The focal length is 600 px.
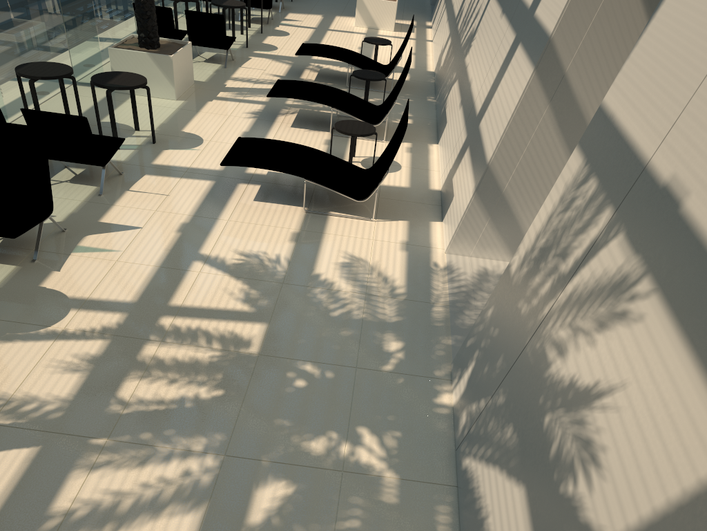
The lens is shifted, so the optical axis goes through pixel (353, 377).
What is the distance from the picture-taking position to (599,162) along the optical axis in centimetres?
351

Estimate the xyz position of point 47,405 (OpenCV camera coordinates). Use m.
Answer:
(-2.21, 0.20, 4.35)

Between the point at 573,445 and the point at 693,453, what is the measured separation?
2.59 ft

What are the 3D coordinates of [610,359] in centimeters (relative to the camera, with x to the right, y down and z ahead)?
(118, -8, 277)

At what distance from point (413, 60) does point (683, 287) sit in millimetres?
12575

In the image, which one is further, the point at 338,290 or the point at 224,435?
the point at 338,290

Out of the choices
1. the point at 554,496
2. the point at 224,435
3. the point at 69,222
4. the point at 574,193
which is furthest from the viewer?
the point at 69,222

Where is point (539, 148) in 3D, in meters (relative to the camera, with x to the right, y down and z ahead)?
(1.81, -2.23, 5.85)

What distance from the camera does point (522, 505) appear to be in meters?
3.17

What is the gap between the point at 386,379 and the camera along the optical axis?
4.95 metres

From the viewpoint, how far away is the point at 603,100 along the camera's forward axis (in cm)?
372

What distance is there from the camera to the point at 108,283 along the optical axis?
5585 mm

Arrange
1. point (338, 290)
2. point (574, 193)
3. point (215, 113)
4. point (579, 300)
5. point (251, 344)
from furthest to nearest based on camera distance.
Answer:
1. point (215, 113)
2. point (338, 290)
3. point (251, 344)
4. point (574, 193)
5. point (579, 300)

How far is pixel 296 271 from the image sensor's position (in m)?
6.08

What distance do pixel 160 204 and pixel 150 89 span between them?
3.84 metres

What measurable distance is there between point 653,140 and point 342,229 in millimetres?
4232

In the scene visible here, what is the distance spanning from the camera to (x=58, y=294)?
5.38 metres

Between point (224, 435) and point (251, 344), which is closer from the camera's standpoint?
point (224, 435)

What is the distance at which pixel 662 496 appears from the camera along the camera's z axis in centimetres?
217

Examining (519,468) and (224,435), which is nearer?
(519,468)

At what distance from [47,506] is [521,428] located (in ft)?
9.54

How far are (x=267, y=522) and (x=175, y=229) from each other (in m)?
3.91

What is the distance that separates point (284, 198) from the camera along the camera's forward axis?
7327mm
